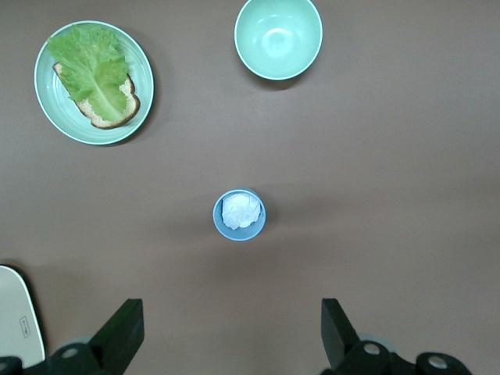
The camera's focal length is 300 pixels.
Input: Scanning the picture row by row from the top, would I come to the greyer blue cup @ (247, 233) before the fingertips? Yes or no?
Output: yes
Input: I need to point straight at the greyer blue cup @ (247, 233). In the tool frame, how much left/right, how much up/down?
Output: right: 1 millimetre and down: 37 millimetres
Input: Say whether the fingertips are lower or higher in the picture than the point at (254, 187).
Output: lower
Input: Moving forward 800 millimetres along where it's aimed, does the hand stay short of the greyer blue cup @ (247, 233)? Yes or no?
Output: no
